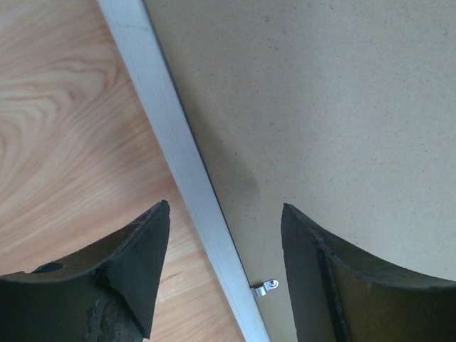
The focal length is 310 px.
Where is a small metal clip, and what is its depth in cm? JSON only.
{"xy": [260, 290], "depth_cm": 21.3}
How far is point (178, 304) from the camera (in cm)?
21.7
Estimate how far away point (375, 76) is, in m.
0.161
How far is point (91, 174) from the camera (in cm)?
17.0
